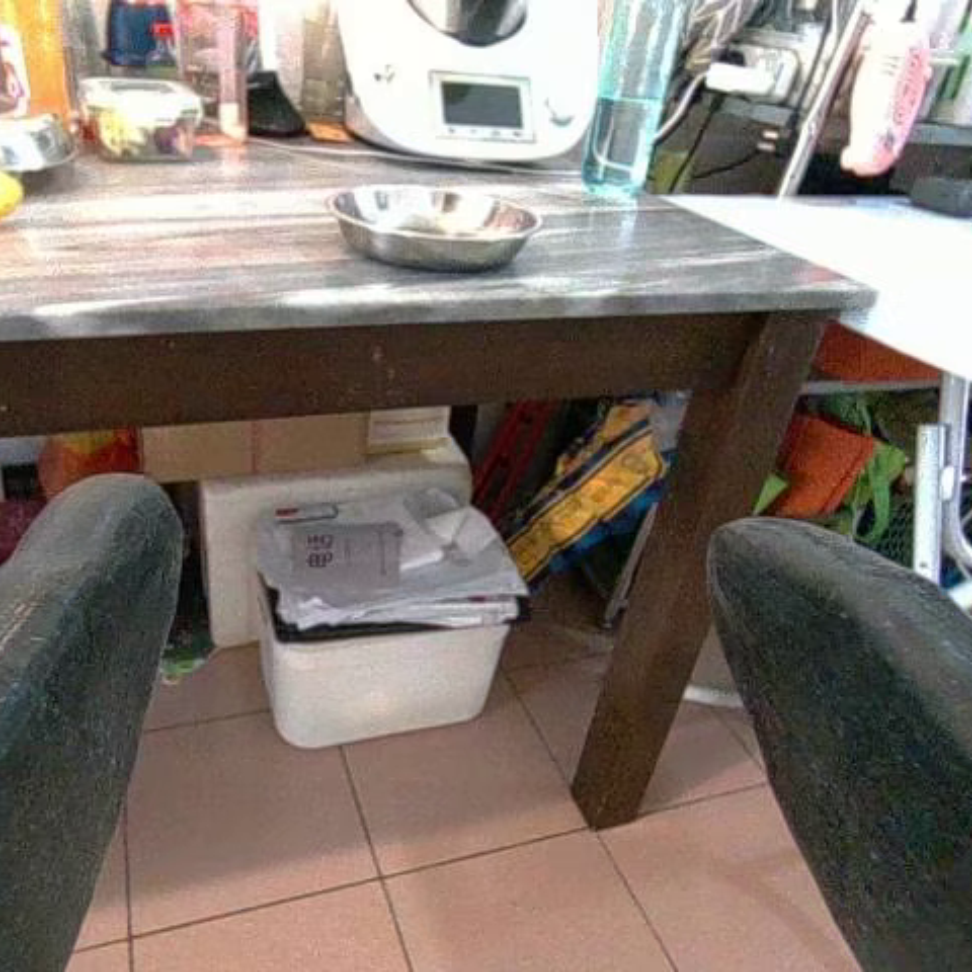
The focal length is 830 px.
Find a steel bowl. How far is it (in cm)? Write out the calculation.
Position in the image: (401, 241)
Opposite edges: (337, 218), (528, 238)
Size in the image = √((528 − 337)² + (238 − 218)²) = 192 px
Physical size ≈ 13.1 cm
Depth = focal length × physical size ÷ size in the image = 830 × 13.1 ÷ 192 = 56.6 cm
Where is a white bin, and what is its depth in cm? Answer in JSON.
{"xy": [349, 689], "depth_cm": 104.9}
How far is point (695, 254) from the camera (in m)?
0.671
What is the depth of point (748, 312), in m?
0.654
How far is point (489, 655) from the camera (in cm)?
107.2
